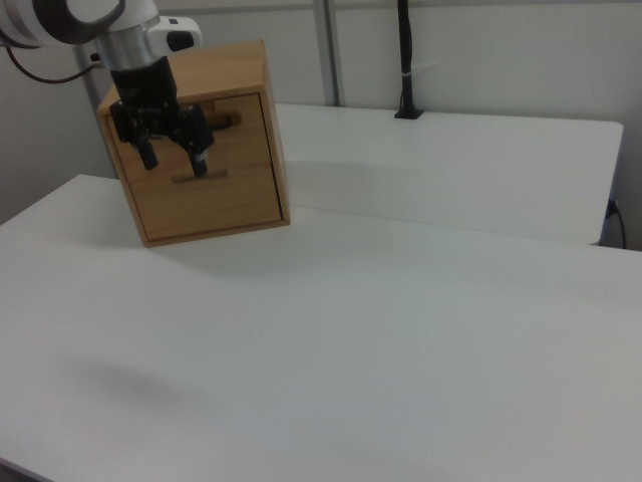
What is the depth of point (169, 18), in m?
0.782
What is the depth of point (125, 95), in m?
0.783
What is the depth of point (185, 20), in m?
0.783
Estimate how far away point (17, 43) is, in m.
0.687
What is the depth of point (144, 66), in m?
0.765
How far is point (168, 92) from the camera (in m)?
0.793
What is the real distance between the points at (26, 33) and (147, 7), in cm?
14.7
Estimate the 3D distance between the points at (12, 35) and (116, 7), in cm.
11.7
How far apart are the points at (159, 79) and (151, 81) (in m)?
0.012
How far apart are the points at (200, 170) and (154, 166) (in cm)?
9.6
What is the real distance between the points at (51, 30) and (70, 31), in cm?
1.9
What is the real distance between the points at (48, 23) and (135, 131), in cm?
23.0
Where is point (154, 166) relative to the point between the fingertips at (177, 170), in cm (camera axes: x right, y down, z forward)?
-3.8, -0.8, 2.1
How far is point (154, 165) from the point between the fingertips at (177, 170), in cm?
4.4
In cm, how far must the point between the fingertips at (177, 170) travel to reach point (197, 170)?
5.2
